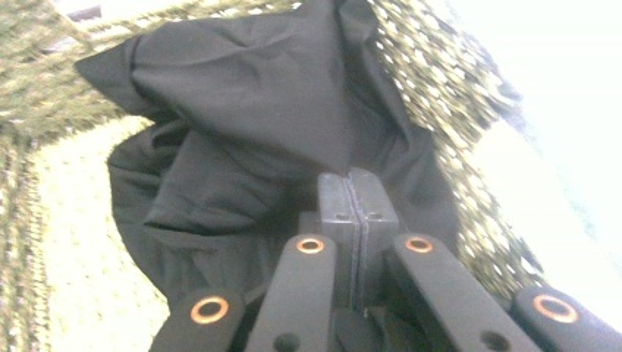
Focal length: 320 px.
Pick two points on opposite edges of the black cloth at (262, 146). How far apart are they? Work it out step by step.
True size ≈ 16.9 cm
Edges: (110, 176), (406, 118)
Size in the image = √((406 - 110)² + (176 - 118)²) = 302 px
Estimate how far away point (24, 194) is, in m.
0.211
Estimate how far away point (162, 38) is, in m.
0.128
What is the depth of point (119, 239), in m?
0.207
